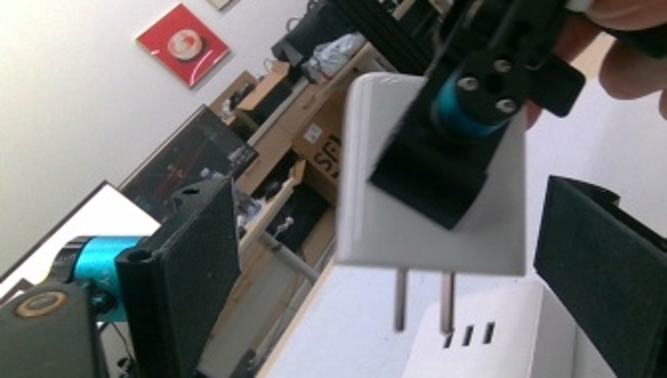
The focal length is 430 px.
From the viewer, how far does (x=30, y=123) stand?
117.67 inches

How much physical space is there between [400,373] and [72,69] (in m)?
3.552

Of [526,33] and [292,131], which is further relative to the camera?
[292,131]

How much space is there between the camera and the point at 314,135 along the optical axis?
276.3 cm

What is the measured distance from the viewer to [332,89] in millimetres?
2891

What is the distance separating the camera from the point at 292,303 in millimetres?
2592

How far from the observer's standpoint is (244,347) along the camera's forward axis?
73.87 inches

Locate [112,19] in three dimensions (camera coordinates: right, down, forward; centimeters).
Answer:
(-164.2, -126.6, 329.0)

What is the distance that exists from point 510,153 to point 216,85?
144.69 inches

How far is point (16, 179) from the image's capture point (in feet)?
9.555

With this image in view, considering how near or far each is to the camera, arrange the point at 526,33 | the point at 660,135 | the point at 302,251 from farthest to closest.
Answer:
the point at 302,251 > the point at 660,135 > the point at 526,33

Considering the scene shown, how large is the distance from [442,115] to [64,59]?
12.162 ft

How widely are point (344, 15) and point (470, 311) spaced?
1324 millimetres

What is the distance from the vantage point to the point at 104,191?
5.496ft

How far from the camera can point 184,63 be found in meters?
3.463

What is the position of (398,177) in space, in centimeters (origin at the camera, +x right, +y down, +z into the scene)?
(1.4, -0.3, 9.2)

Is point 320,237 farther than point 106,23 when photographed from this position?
No

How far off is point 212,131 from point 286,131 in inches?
43.16

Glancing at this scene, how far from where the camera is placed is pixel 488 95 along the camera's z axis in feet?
0.263

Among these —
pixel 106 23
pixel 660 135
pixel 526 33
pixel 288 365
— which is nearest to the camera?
pixel 526 33

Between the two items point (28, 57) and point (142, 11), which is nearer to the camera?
point (28, 57)

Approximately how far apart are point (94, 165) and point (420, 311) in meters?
3.291

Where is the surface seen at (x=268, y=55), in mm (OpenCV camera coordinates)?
(-555, -1153, 3772)
